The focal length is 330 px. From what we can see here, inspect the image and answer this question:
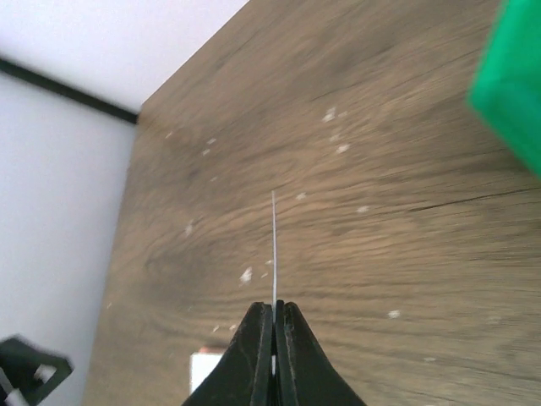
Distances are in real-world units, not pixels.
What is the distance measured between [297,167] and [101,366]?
1.873 feet

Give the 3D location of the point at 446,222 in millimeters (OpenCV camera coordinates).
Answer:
(122, 14, 225)

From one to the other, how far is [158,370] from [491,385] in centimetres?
41.9

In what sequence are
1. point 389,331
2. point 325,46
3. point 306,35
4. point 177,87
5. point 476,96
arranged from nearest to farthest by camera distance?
point 476,96
point 389,331
point 325,46
point 306,35
point 177,87

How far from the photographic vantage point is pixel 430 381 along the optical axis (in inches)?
8.20

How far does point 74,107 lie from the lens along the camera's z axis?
0.806 meters

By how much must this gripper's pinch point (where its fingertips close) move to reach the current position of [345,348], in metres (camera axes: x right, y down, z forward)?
(0.059, 0.080, 0.163)

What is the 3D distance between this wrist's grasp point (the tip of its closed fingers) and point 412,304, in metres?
0.170

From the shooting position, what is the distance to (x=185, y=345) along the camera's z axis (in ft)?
1.403

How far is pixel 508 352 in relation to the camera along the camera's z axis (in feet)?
0.601

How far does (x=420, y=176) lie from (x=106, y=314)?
2.188 ft

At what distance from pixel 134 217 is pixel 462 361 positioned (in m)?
0.630

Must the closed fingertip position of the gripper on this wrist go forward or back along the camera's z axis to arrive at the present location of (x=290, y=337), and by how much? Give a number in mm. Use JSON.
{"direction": "back", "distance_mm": 22}

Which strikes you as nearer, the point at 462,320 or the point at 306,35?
the point at 462,320

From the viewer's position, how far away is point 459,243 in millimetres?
216

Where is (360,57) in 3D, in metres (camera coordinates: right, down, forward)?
(0.090, -0.143, 0.322)

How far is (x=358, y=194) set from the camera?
0.933 ft

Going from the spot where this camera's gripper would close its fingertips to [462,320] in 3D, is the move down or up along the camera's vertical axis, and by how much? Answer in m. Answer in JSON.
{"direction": "down", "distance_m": 0.039}

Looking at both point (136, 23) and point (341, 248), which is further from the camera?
point (136, 23)

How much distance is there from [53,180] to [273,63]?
602 millimetres

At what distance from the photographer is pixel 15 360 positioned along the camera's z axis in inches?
11.07

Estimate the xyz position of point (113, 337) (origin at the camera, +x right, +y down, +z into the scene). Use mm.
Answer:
(-292, 254, 616)

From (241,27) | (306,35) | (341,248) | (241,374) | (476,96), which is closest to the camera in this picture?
(241,374)

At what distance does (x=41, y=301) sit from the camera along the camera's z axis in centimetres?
69.0

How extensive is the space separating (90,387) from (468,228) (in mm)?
738

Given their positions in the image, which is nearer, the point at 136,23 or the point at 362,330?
the point at 362,330

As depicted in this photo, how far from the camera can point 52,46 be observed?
0.665 m
